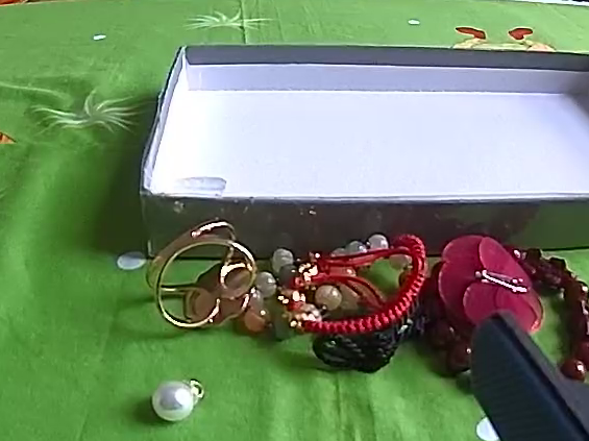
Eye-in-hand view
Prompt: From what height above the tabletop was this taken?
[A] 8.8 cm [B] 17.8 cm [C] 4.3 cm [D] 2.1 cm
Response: [B]

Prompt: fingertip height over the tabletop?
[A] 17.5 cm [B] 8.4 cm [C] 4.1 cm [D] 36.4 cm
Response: [B]

